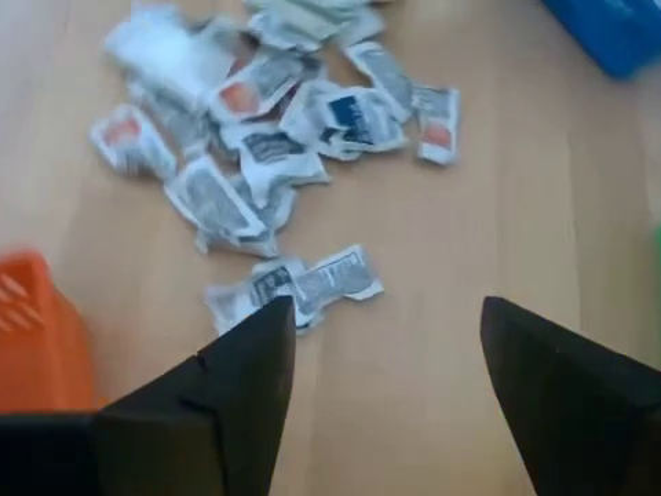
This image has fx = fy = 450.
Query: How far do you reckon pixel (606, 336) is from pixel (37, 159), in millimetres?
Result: 328
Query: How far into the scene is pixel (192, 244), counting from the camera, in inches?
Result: 9.4
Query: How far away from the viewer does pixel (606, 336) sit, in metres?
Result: 0.242
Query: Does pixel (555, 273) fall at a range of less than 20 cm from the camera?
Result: no
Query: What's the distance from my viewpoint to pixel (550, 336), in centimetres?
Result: 7.9
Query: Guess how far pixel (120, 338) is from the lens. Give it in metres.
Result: 0.220
